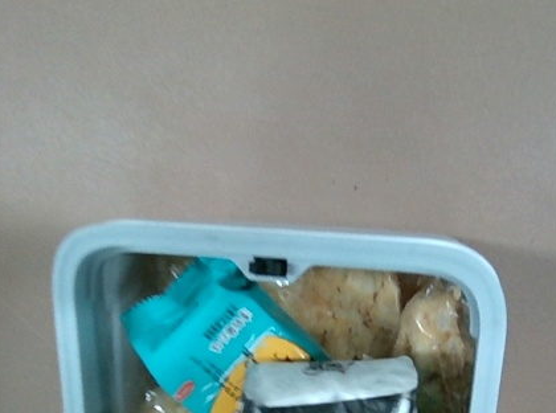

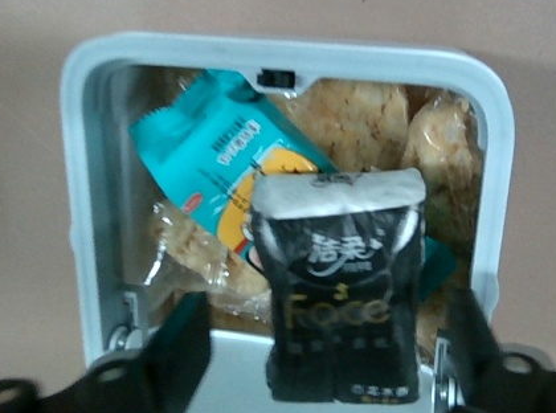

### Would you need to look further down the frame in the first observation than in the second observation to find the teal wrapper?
yes

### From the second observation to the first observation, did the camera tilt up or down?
up

